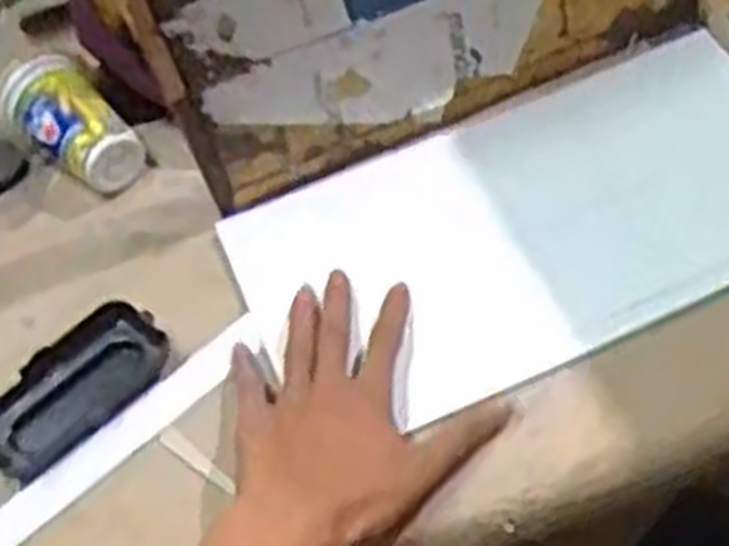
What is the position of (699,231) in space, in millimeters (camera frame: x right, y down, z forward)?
(200, -25, 679)

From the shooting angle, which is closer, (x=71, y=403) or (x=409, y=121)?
(x=71, y=403)

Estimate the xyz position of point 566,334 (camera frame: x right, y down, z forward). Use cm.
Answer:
(11.5, 3.5, 65.6)

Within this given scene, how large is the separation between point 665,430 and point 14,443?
35.6 cm

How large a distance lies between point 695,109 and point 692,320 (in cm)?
15.7

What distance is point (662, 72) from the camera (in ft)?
2.489

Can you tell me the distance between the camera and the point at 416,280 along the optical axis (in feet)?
2.275

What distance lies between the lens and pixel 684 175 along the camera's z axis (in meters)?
0.706

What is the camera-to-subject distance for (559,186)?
72.5 centimetres

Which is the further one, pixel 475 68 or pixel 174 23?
pixel 475 68

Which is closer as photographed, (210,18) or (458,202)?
(210,18)

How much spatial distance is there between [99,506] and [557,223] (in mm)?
306

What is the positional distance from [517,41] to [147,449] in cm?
33.3

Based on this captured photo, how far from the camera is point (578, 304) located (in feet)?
2.193

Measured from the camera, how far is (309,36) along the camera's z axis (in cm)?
67.4

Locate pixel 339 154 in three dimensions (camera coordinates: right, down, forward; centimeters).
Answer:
(-1.5, -7.5, 74.3)

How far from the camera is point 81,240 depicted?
29.64 inches

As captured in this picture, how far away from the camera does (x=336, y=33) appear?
2.235 ft

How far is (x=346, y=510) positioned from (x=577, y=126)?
1.044ft

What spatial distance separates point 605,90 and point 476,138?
9.4 centimetres

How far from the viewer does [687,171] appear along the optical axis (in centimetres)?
70.7
